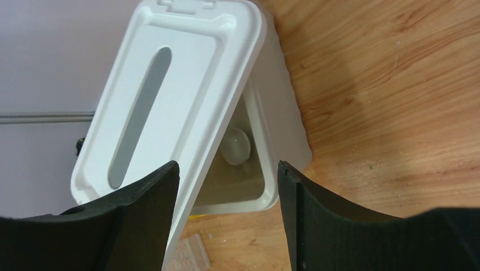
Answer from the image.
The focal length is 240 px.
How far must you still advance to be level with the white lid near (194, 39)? Approximately 14.5 centimeters.
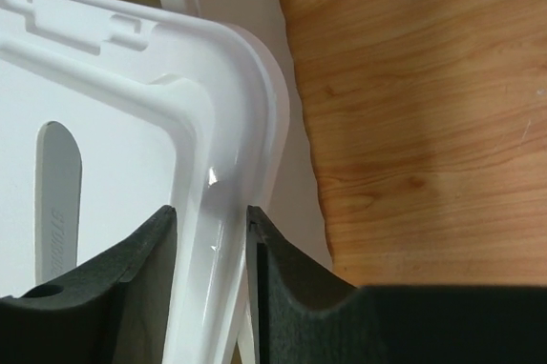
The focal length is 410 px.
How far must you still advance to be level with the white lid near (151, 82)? Approximately 4.7 centimeters.
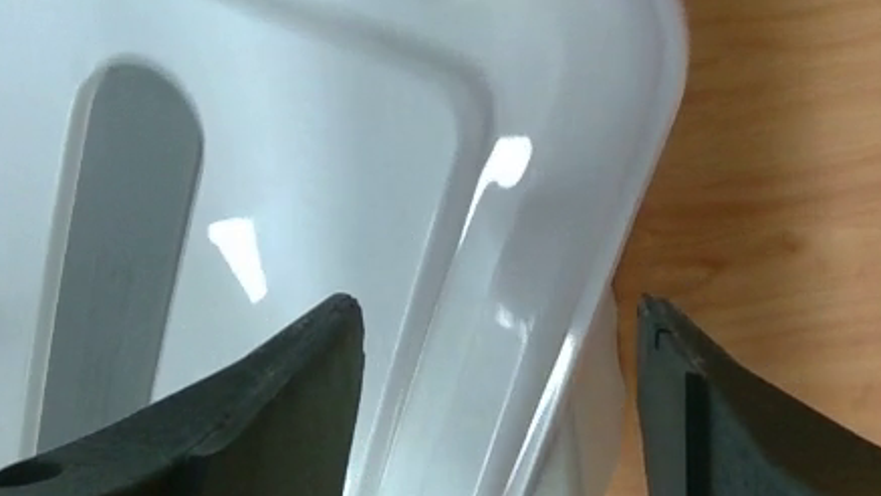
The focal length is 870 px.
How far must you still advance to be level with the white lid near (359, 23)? Approximately 5.7 centimeters.
